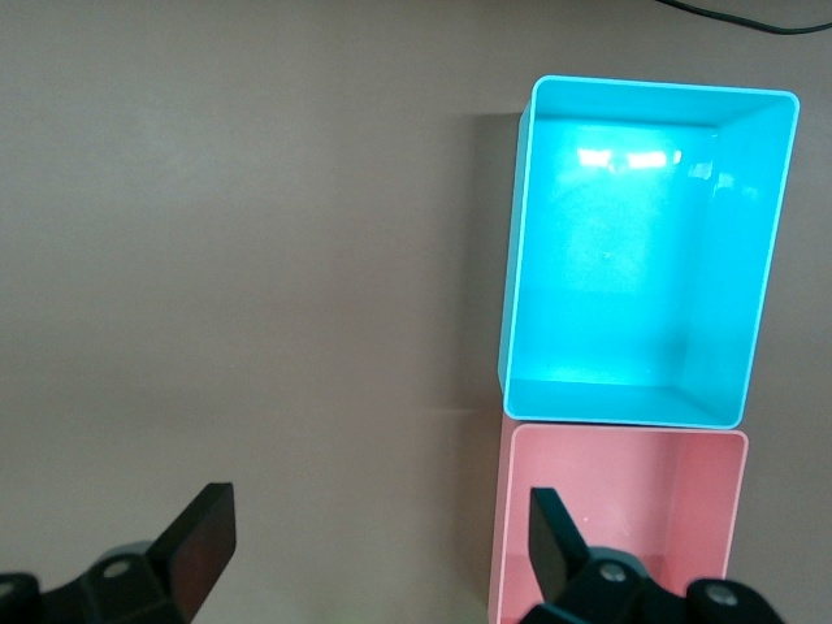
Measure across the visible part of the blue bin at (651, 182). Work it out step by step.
Actual size ≈ 32.2 cm
Edge pixels: (632, 422), (662, 83)
Size in pixels = √((662 - 632)² + (422 - 83)²) = 340 px
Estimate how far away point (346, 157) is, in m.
0.55
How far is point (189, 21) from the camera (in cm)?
51.9
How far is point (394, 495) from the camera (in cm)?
62.0
